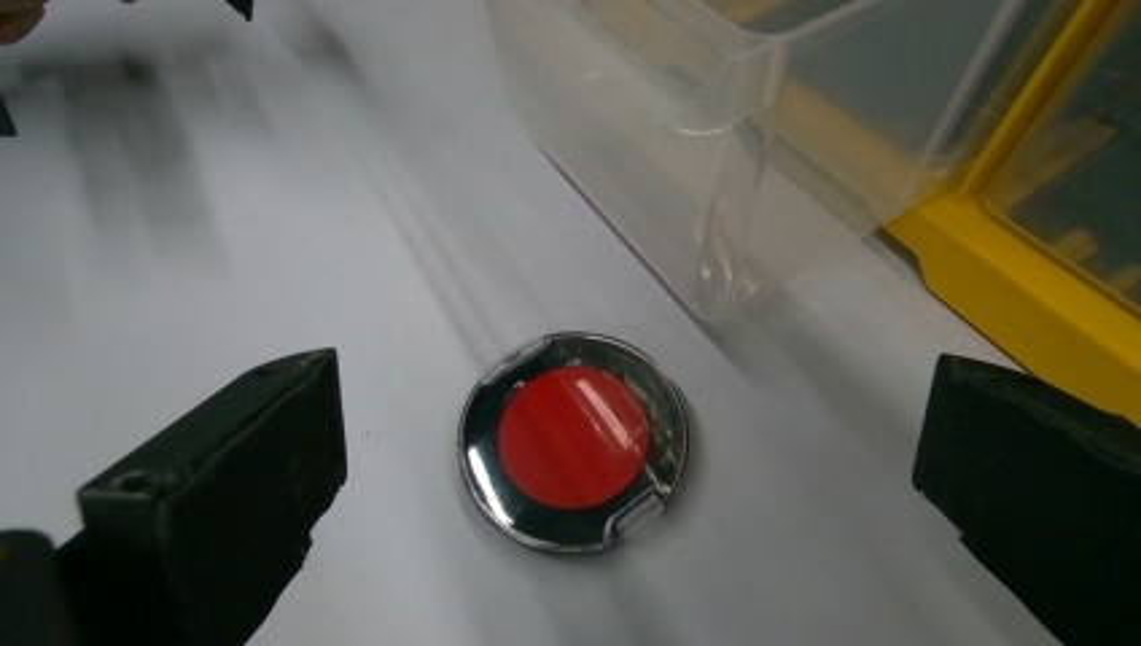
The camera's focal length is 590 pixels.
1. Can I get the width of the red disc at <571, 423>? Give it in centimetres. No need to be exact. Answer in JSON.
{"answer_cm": 4}
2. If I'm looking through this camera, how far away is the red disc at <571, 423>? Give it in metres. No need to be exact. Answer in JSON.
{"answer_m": 0.16}
